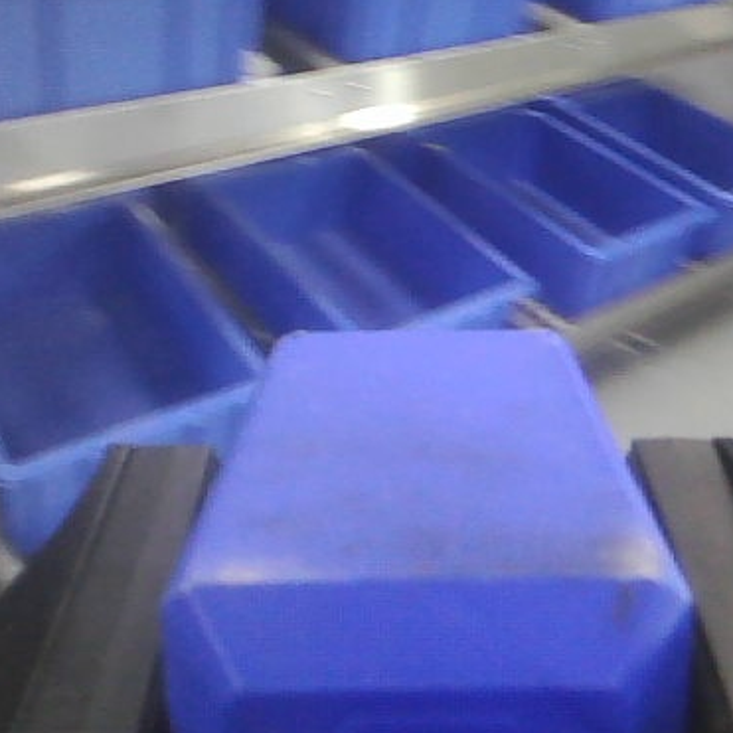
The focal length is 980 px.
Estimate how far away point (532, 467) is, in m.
0.095
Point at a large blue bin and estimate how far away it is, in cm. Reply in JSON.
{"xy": [429, 562], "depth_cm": 8.1}
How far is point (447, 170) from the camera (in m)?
1.990
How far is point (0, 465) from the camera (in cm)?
106.4
